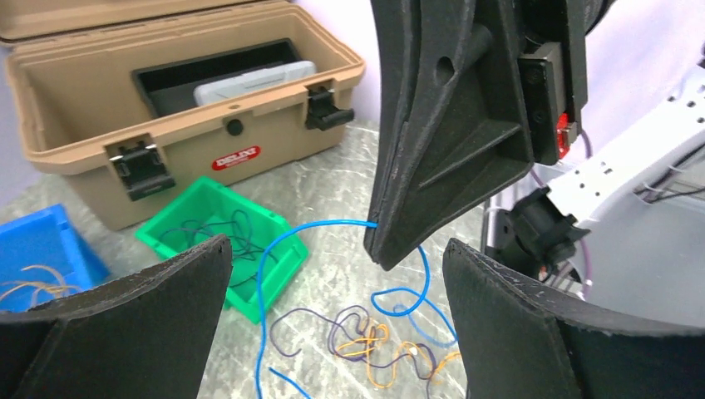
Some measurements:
Looking at the image, is the blue bin at (40, 238) situated on the gripper's left or right?
Left
Along the line the hand is pointing, how far ahead of the fingertips does the blue bin at (40, 238) lie? Roughly is fine.
14 cm
